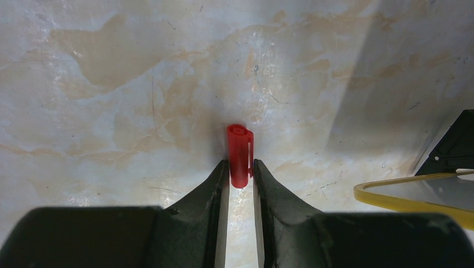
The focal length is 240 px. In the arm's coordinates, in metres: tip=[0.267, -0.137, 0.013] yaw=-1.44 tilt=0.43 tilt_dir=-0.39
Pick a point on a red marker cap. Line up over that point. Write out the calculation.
Red marker cap: at (240, 156)
Spot straight below the gripper: (240, 165)
Gap right in the picture ~ -0.001 m
Gap up in the picture ~ 0.008 m
Picture right, in the arm's axes = (cos(yaw), sin(yaw)) = (cos(-1.44), sin(-1.44)) = (0.130, -0.991)
Picture up, in the arm's axes = (-sin(yaw), cos(yaw)) = (0.991, 0.130)
Move = gap right * picture right + gap up * picture up = -0.001 * (0.130, -0.991) + 0.008 * (0.991, 0.130) = (0.008, 0.002) m
Goal = tip + move = (0.267, -0.137) + (0.008, 0.002) = (0.275, -0.135) m
Distance to move = sqrt(0.008**2 + 0.002**2) = 0.008 m
Lined up already (within 0.02 m)? 0.008 < 0.02, so yes
